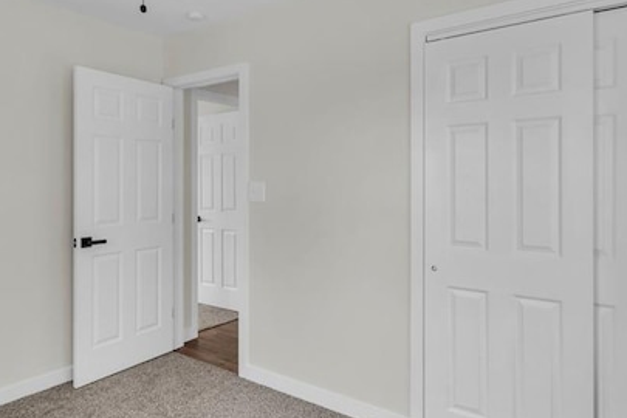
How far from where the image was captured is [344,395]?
273 centimetres

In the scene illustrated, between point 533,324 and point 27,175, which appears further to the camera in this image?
point 27,175

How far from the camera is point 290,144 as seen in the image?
2918 millimetres

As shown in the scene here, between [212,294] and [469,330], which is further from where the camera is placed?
[212,294]

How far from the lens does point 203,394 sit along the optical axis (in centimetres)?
293

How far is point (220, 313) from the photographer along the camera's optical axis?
4.84 metres

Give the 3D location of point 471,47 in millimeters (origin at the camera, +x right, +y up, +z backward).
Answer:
(736, 762, -2261)

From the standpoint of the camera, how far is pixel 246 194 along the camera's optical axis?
3097 millimetres

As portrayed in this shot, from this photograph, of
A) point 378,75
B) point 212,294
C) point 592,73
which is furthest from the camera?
point 212,294

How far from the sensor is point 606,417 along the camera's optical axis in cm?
204

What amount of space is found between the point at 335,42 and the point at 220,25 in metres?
0.98

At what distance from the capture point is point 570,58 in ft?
6.63

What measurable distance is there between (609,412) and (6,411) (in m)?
3.04

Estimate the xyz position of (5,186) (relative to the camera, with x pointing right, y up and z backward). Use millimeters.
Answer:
(-1824, 135, -2739)

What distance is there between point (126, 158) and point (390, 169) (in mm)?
1828

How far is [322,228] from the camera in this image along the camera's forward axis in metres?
2.80

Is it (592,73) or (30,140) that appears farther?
(30,140)

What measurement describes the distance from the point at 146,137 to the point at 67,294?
3.89 ft

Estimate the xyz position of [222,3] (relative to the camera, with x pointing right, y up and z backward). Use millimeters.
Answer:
(-572, 1274, -2906)

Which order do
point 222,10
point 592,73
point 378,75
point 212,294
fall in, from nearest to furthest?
point 592,73, point 378,75, point 222,10, point 212,294

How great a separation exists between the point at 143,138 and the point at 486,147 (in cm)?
229

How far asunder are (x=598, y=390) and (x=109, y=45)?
3.44m

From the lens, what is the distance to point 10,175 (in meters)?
2.76
